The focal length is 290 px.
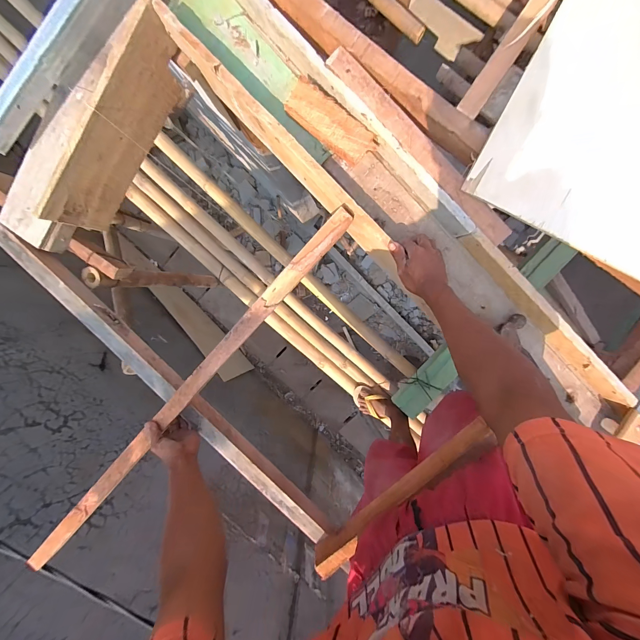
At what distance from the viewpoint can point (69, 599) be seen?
1024 mm

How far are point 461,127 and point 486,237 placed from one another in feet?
0.665

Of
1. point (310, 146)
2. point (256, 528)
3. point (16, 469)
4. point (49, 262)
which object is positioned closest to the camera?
point (310, 146)

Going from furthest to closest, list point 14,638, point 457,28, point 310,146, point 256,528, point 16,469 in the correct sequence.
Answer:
1. point 256,528
2. point 457,28
3. point 16,469
4. point 14,638
5. point 310,146

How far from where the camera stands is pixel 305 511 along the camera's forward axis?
27.01 inches

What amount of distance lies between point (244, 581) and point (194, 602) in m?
1.961

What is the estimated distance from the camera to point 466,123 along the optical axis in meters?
0.513

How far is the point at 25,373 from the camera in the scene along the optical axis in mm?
1589

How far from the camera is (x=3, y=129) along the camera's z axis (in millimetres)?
529

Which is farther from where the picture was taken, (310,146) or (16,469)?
(16,469)

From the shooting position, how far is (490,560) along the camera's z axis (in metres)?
0.363

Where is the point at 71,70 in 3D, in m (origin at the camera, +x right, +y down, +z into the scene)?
(-0.476, -0.478, 0.546)

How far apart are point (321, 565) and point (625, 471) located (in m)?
0.652

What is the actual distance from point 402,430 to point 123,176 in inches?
46.46

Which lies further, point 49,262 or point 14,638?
point 14,638

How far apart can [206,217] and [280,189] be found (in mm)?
1126

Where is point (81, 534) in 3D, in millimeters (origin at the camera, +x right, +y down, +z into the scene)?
(-1055, 949, 1261)

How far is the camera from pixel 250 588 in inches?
68.34

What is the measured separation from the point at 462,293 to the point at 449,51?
1766 mm

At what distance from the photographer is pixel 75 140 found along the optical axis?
54.3cm

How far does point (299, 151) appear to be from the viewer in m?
0.518

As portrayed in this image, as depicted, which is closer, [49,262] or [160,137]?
[49,262]

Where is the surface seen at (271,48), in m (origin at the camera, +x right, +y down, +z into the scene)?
(-0.094, -0.527, 0.554)
